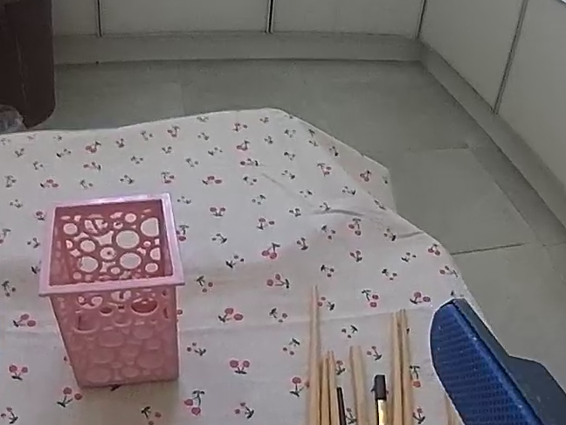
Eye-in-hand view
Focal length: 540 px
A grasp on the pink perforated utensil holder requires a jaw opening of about 6.7 cm.
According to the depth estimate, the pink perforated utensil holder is 35.0 cm from the camera.
